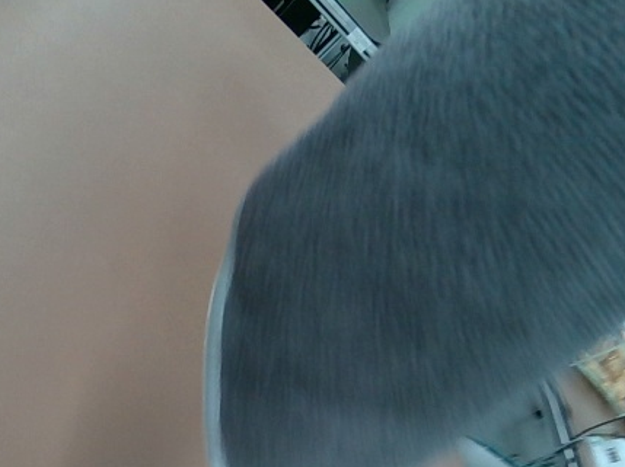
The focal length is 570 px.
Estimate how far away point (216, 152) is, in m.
0.879
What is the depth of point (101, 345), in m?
0.546
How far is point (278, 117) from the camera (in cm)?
111.0
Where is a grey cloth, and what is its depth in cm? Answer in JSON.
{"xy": [500, 191], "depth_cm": 15.7}
